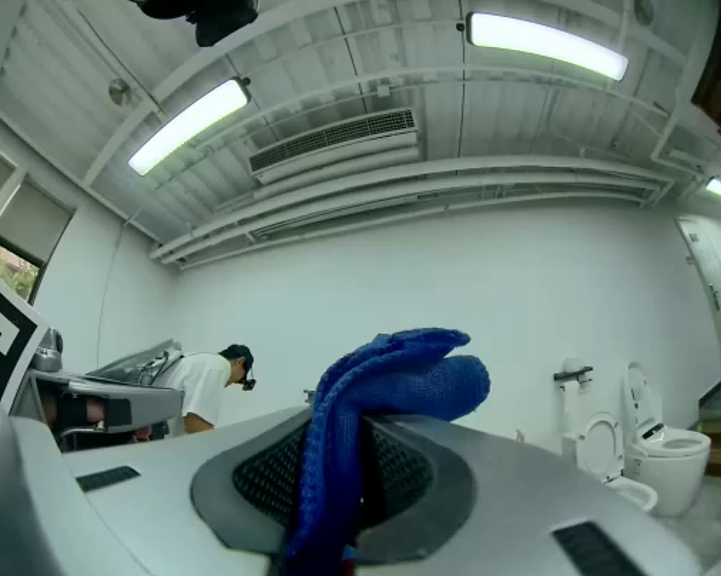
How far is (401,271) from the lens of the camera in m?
1.85

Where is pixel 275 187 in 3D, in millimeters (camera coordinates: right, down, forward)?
(-760, -932, 1779)

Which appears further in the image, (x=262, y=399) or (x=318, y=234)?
(x=318, y=234)

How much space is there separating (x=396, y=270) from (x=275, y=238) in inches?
54.41

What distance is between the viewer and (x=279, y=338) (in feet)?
5.95

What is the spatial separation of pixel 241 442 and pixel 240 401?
2.10 meters

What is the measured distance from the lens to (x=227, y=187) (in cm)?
199.4

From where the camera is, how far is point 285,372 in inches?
65.15

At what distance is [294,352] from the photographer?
172.4 centimetres

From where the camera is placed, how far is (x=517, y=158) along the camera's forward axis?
4.817 ft

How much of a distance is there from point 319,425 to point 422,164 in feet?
6.29

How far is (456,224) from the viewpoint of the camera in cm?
195.6

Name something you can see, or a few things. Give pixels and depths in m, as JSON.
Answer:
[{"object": "blue cloth", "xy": [339, 429], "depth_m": 0.085}]

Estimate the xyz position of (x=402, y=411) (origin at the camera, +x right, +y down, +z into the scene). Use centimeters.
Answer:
(2.1, 5.8, 9.2)

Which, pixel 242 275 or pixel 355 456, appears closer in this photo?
pixel 355 456

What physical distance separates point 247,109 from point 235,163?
0.63 m

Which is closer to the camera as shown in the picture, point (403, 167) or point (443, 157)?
point (403, 167)

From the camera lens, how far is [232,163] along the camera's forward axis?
5.762 feet
